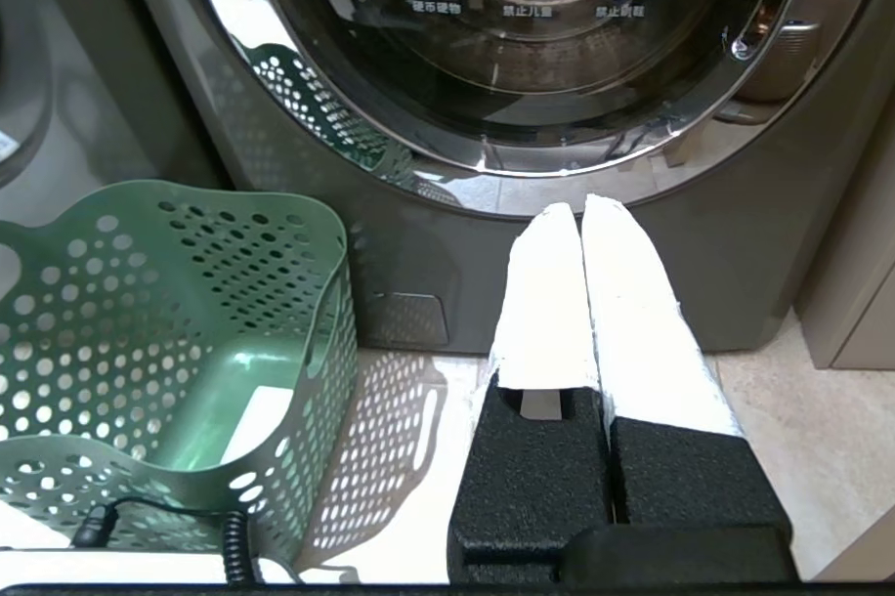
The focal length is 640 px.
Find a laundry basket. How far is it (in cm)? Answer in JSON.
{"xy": [166, 330], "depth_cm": 78.8}
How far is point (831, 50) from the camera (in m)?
0.524
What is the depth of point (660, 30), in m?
0.522
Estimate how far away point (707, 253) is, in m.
0.721
